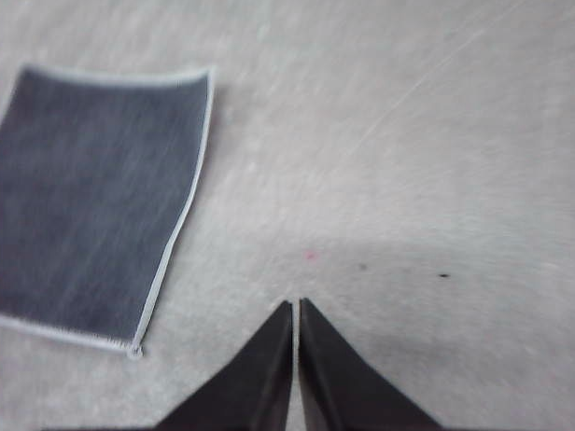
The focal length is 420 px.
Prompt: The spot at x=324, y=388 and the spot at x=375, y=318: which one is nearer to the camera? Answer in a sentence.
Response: Looking at the spot at x=324, y=388 and the spot at x=375, y=318, what sits nearer the lens is the spot at x=324, y=388.

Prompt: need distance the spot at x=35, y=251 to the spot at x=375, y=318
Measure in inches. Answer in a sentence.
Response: distance from the spot at x=35, y=251 to the spot at x=375, y=318 is roughly 11 inches

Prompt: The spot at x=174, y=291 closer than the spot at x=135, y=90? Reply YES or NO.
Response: YES

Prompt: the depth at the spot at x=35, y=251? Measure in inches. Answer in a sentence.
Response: The spot at x=35, y=251 has a depth from the camera of 13 inches.

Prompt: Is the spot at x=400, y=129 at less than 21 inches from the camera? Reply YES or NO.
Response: YES

